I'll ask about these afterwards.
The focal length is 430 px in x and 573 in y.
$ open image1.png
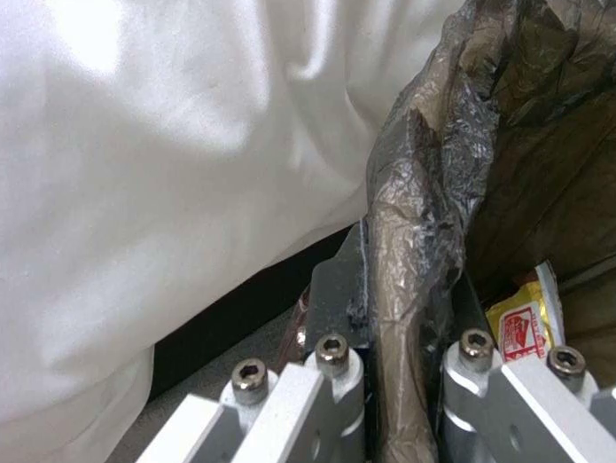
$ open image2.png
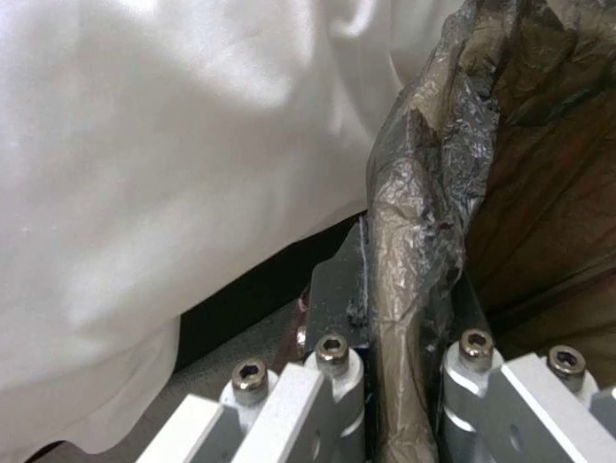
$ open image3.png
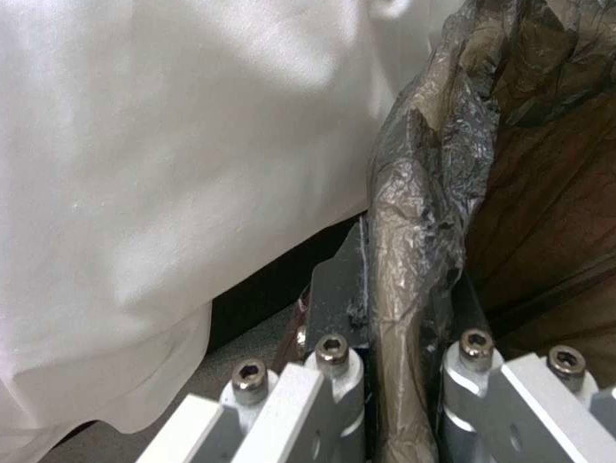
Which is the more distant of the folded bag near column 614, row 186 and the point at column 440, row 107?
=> The folded bag near column 614, row 186 is farther.
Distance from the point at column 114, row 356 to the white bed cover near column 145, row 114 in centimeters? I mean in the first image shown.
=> The distance is about 9.3 centimetres.
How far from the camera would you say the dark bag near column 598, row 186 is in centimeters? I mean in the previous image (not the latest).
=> Estimated at 19.2 centimetres.
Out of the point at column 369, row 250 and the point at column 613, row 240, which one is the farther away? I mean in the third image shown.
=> I think the point at column 613, row 240.
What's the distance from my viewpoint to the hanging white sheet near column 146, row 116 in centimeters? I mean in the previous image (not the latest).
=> About 15.9 centimetres.
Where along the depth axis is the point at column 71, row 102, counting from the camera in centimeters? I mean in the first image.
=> Approximately 15.6 centimetres.
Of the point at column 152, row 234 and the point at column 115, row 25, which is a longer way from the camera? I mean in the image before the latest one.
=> The more distant is the point at column 152, row 234.
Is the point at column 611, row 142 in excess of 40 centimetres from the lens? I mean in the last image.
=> no
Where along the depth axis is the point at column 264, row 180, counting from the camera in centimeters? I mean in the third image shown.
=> Depth: 18.9 centimetres.
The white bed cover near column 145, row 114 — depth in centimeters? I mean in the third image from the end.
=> 16.9 centimetres from the camera.
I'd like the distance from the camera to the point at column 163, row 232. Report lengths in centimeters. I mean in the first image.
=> The camera is 19.6 centimetres from the point at column 163, row 232.
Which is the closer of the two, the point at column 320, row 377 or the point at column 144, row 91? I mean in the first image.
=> The point at column 320, row 377, it seems.
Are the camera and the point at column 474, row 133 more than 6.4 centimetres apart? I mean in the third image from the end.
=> yes
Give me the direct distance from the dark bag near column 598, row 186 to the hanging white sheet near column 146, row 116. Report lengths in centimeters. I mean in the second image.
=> Straight line: 20.0 centimetres.
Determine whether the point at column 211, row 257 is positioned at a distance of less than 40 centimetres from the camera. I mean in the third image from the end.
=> yes
